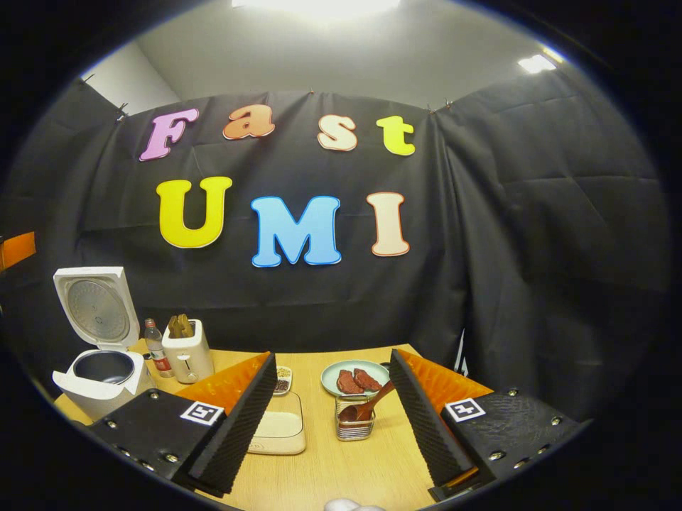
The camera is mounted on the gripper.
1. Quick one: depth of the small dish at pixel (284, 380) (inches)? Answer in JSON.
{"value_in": 21.3}
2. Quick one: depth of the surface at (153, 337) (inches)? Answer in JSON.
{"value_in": 16.7}
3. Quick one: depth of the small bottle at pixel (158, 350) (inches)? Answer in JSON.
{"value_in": 16.6}
